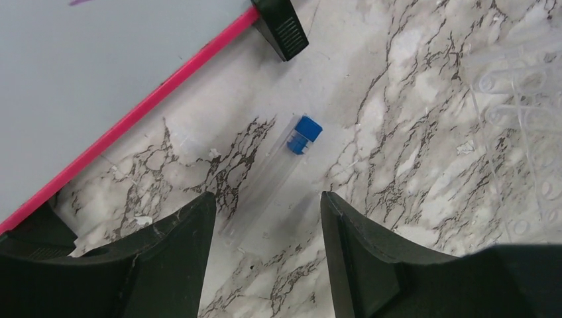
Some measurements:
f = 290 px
camera range to the tabletop at (411,132)	16.5 cm.
camera range to the spot at (238,187)	16.2 cm.
camera range to the spot at (344,62)	15.4 cm.
camera range to the spot at (278,274)	17.5 cm.
camera range to the spot at (211,275)	17.1 cm.
